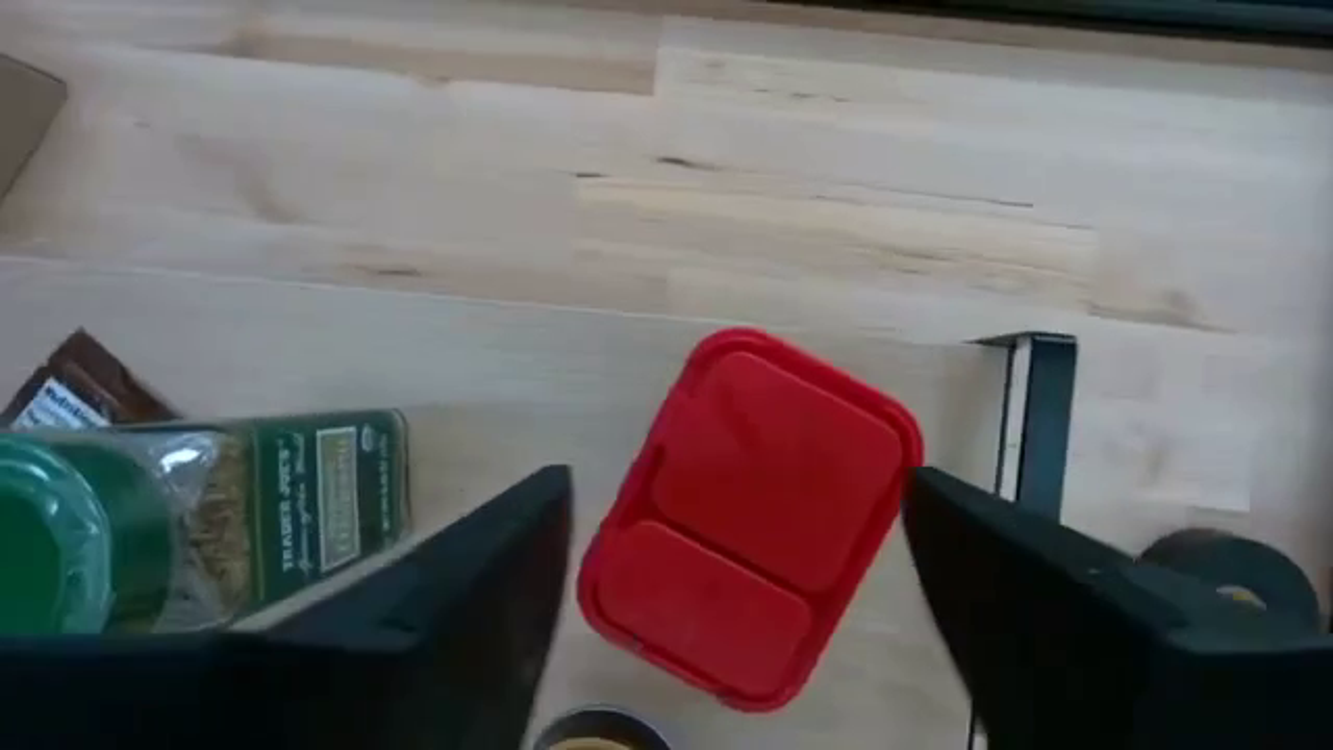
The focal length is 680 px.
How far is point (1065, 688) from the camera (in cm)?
6.9
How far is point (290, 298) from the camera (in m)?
0.218
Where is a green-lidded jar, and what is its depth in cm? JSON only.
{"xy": [86, 511], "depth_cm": 10.9}
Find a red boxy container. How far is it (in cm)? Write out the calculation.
Location: (746, 521)
Endpoints: (666, 668), (830, 368)
Apparent size = sqrt((830 - 666)^2 + (668 - 368)^2) = 342 px
Actual size ≈ 6.5 cm
Depth = focal length * actual size / apparent size = 680 * 6.5 / 342 = 12.9 cm
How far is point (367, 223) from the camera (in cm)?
36.7
